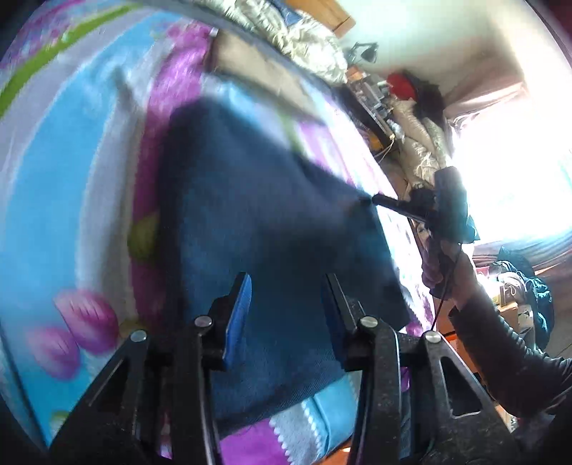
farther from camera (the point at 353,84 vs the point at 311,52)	the point at 353,84
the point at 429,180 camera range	123.9 centimetres
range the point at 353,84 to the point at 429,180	87.7 centimetres
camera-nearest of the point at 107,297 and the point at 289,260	the point at 107,297
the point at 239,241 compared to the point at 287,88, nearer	the point at 239,241
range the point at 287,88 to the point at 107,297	53.4 centimetres
